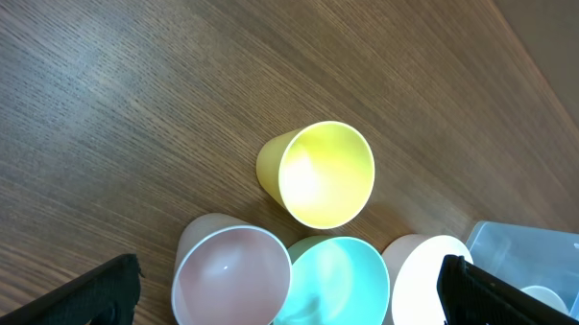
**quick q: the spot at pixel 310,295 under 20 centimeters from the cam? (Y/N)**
N

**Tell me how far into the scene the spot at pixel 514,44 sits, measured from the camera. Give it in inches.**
From where the picture was taken, the spot at pixel 514,44 is about 16.4 inches away.

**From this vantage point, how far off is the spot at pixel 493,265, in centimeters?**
The estimated depth of the spot at pixel 493,265 from the camera is 36.1 centimeters.

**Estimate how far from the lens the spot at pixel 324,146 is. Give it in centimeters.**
The camera sees the spot at pixel 324,146 at a depth of 26.2 centimeters.

